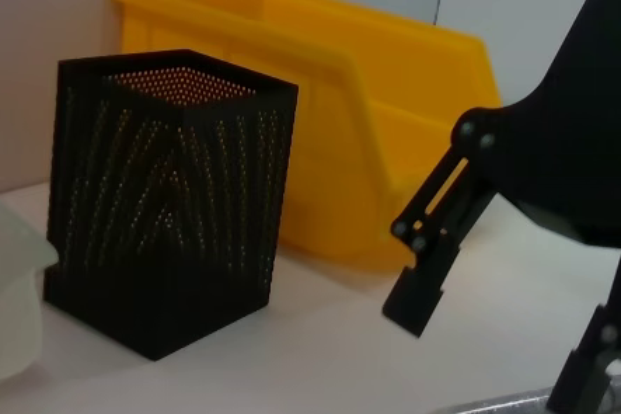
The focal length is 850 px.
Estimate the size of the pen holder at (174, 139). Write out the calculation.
True size: about 14.2 cm
Edge pixels: (158, 359), (180, 51)
Size in pixels = sqrt((180 - 158)^2 + (359 - 51)^2) = 309 px
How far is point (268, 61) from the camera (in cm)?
45.7
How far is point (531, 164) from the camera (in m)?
0.263
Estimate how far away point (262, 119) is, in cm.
36.7
